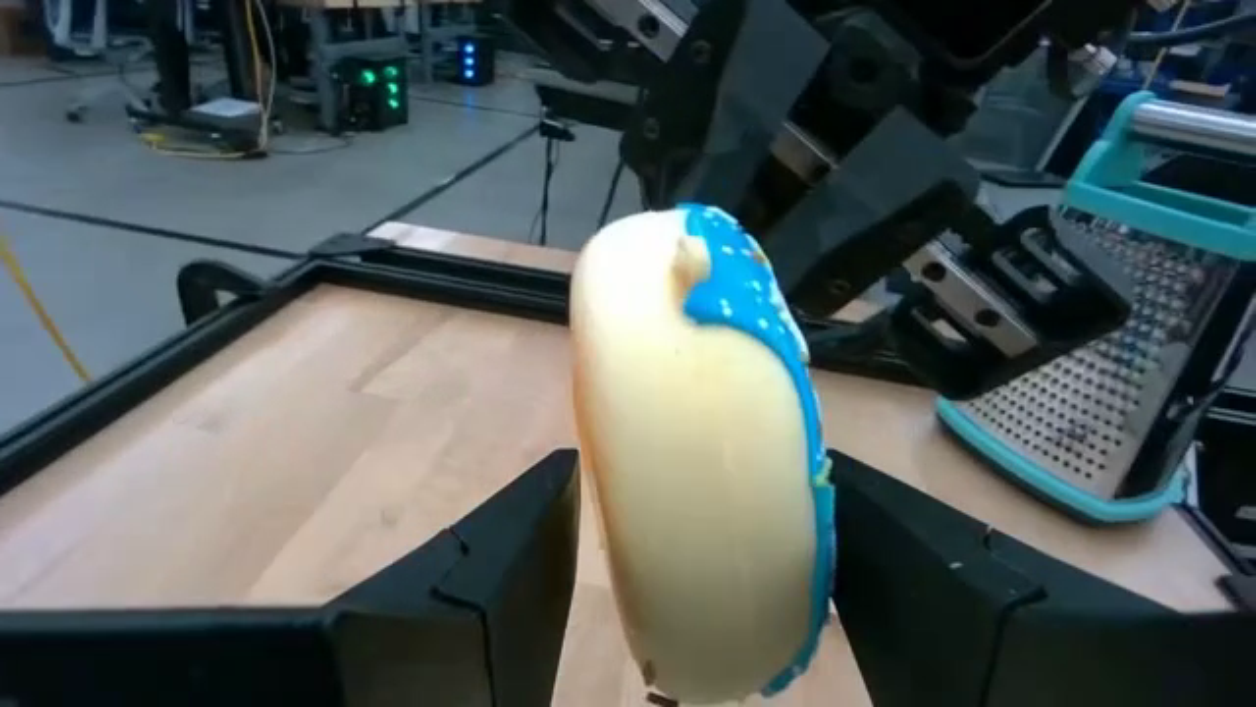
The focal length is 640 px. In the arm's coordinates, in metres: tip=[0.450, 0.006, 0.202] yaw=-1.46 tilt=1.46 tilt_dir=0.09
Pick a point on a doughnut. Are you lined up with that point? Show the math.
Doughnut: pixel (703, 462)
Where the gripper would land if lowered straight down: (692, 471)
Error right in the image ≈ -0.004 m
Error up in the image ≈ -0.024 m
Image right, in the arm's axes = (cos(yaw), sin(yaw)) = (cos(-1.46), sin(-1.46)) = (0.111, -0.994)
Image up, in the arm's axes = (-sin(yaw), cos(yaw)) = (0.994, 0.111)
Move = error right × image right + error up × image up = -0.004 × (0.111, -0.994) + (-0.024) × (0.994, 0.111) = (-0.024, 0.001) m
New position = tip + move = (0.450, 0.006) + (-0.024, 0.001) = (0.426, 0.007) m
Length of the move = √((-0.024)² + 0.001²) = 0.024 m
Lined up (within 0.02 m)? 0.024 ≥ 0.02, so no
